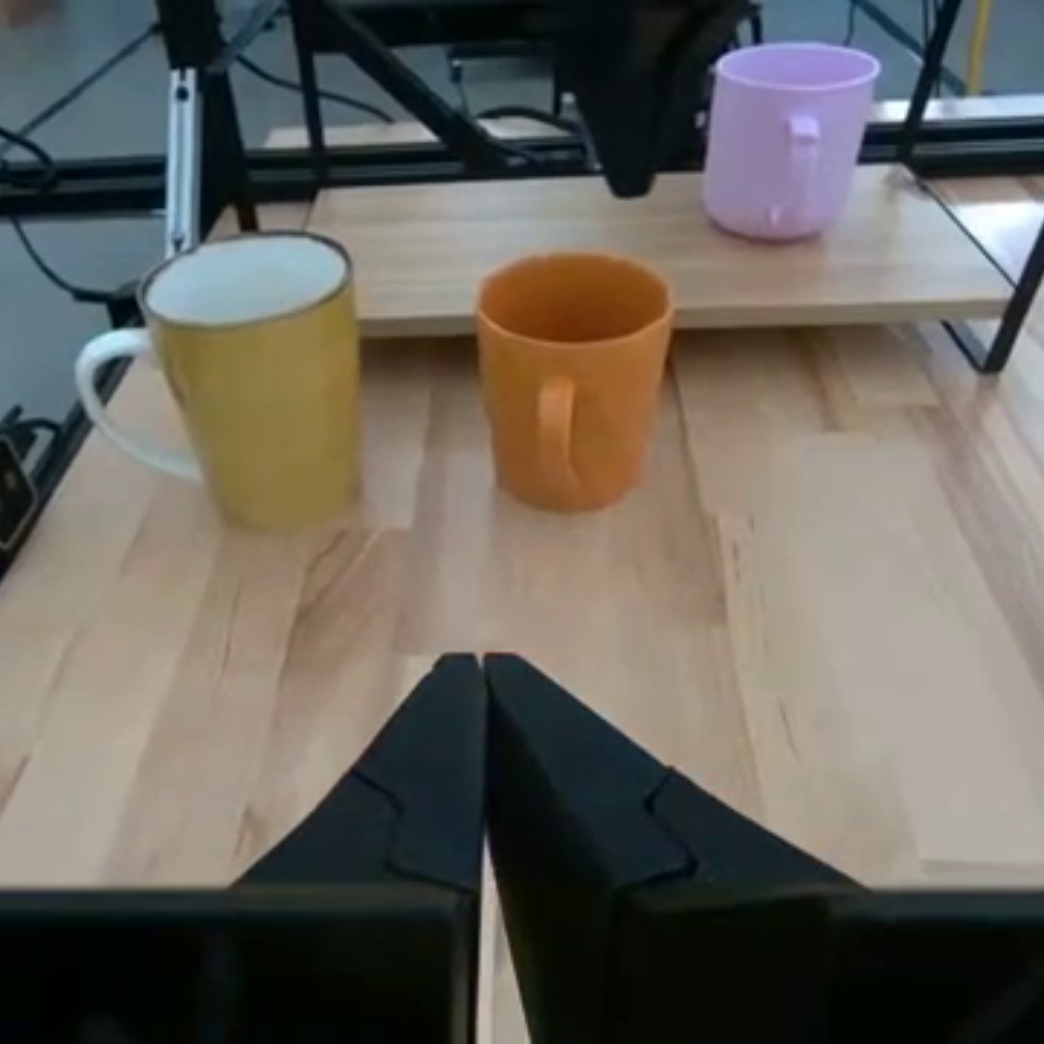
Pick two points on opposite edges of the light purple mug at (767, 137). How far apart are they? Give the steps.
Real size ≈ 8.1 cm
Endpoints: (710, 127), (858, 154)
Size in the image = √((858 − 710)² + (154 − 127)²) = 150 px
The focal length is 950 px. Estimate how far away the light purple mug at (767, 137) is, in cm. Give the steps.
Distance = focal length × real size / size in the image = 950 × 8.1 / 150 = 51.3 cm
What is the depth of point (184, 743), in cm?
37.2
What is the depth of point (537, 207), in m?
0.625
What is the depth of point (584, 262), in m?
0.445
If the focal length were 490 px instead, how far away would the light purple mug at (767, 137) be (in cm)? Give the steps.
Distance = focal length × real size / size in the image = 490 × 8.1 / 150 = 26.5 cm
